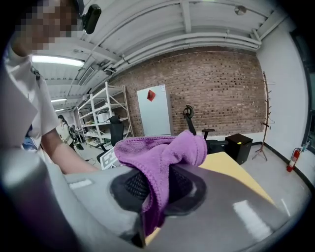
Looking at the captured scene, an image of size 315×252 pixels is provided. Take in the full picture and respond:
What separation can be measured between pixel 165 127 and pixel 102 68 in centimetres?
221.2

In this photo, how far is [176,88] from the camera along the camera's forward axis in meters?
1.38

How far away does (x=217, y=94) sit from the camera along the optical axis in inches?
45.11

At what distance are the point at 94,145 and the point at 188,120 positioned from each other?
2975mm

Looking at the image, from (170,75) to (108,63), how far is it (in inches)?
62.21

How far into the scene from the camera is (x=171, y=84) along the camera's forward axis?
1.40m

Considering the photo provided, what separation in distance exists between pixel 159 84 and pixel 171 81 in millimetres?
254

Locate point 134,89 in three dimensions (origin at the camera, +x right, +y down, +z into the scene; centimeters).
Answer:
(-60.1, -86.5, 168.5)

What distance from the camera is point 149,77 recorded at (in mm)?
1497

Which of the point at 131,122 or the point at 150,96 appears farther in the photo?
the point at 131,122

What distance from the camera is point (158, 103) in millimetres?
1041

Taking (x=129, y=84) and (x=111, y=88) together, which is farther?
(x=129, y=84)

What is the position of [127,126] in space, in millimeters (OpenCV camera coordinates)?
(-863, 49, 1995)

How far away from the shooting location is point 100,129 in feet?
7.70

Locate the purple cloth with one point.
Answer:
(160, 152)

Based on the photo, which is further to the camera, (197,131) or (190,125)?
(197,131)

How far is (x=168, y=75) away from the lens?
1.35 m

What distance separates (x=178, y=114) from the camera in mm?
1500
